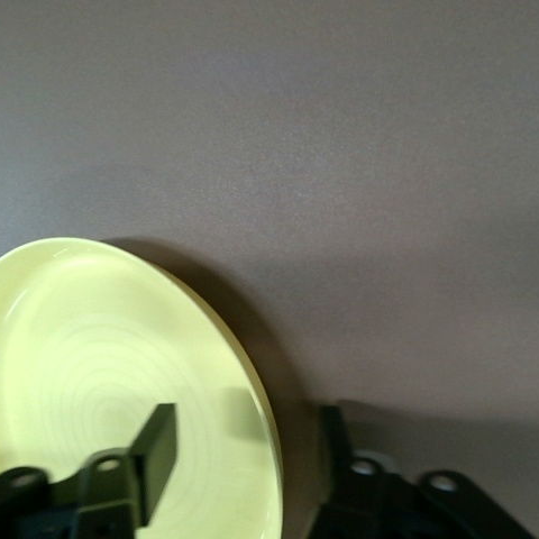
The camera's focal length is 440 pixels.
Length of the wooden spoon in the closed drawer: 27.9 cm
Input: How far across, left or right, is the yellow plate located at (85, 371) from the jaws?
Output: 7.5 cm to the left
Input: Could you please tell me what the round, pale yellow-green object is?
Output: It is a plate.
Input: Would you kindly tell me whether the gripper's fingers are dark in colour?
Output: Yes, they are.
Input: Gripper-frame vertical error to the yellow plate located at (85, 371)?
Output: 1.2 cm up
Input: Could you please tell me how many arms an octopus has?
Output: An octopus has eight arms.
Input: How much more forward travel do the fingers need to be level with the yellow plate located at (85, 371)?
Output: 3.2 cm
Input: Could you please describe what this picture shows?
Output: A pale yellow plate rests on a plain grey-brown surface, with the two black fingers of a gripper at the bottom edge, one of them over the plate.
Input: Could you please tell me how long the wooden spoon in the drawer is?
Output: 27.9 cm
